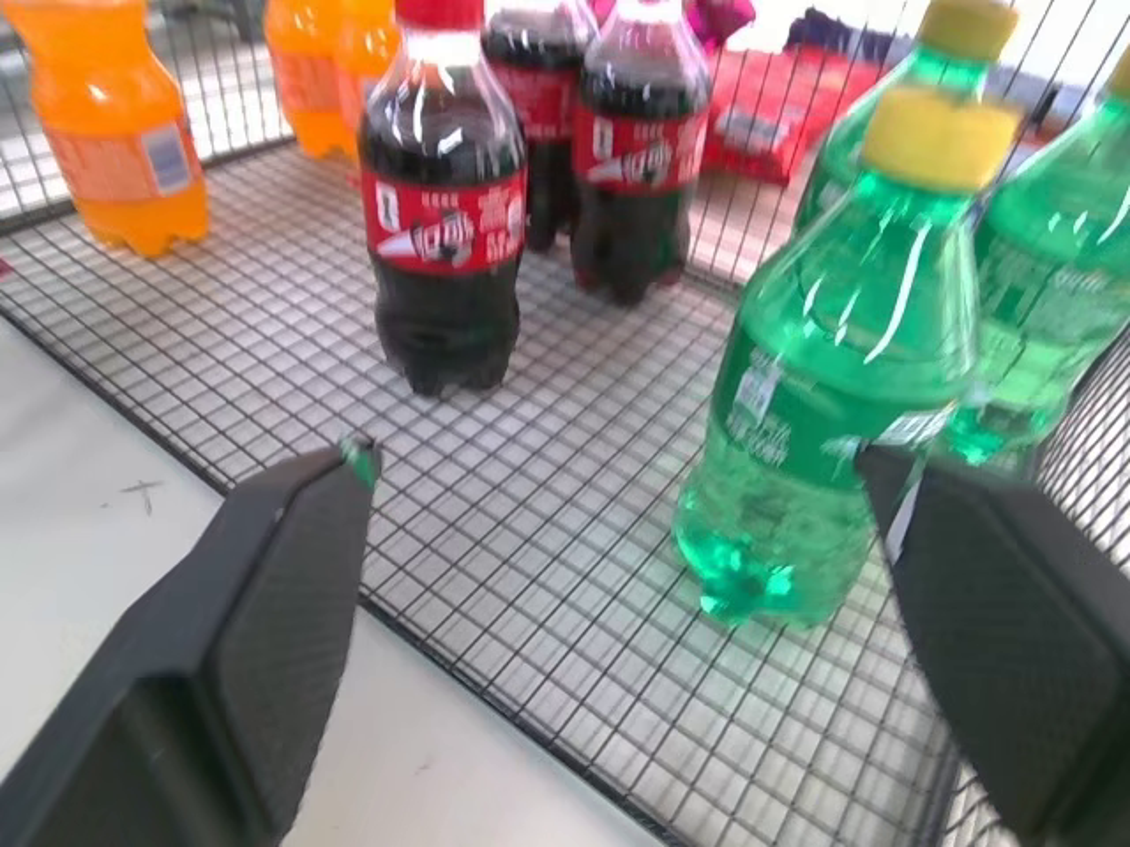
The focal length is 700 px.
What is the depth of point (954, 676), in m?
0.078
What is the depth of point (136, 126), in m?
0.319
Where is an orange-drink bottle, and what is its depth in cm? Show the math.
Pixel: (108, 104)
Edges: (48, 140), (178, 90)
Span in pixels = sqrt((178 - 48)^2 + (140 - 90)^2) = 139 px
Actual span ≈ 6.2 cm
Distance = focal length * actual span / span in pixels = 700 * 6.2 / 139 = 31.2 cm
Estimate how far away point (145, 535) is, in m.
0.247
